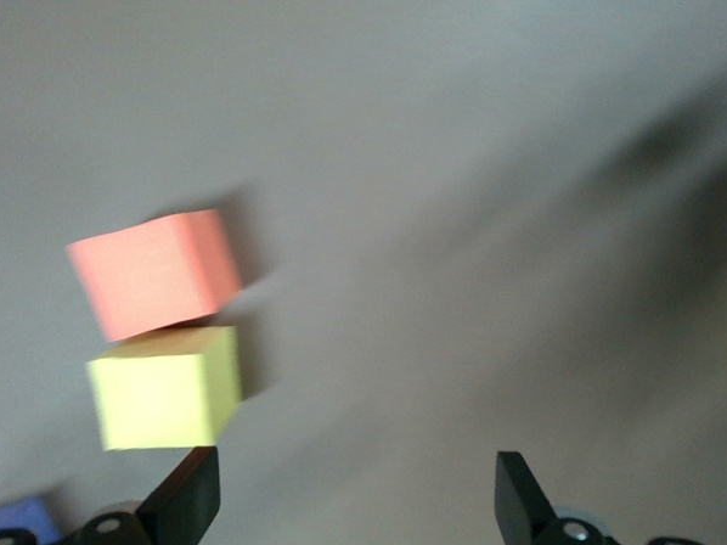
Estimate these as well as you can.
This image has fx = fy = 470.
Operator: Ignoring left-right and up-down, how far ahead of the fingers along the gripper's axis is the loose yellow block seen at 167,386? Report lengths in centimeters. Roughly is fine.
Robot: About 11 cm.
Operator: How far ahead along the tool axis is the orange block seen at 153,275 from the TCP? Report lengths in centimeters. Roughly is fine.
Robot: About 11 cm.
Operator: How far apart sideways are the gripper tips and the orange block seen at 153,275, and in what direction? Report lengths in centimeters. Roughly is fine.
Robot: Left: 12 cm.
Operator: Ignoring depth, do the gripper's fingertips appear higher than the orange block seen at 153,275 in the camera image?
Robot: No.
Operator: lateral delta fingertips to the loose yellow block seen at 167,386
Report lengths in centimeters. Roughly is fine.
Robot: Left: 12 cm.
